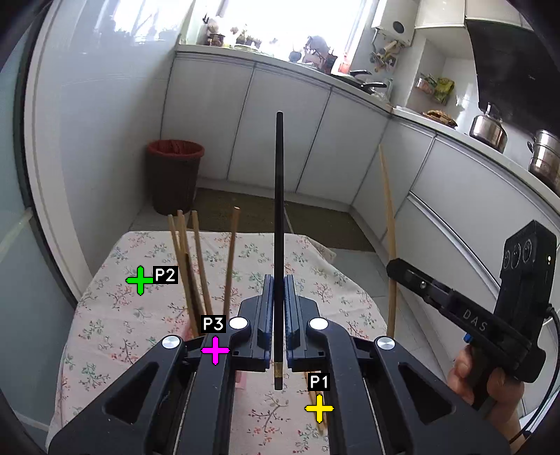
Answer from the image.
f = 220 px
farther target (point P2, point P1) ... point P2
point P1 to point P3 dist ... 11.6 inches
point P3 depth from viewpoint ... 2.4 inches
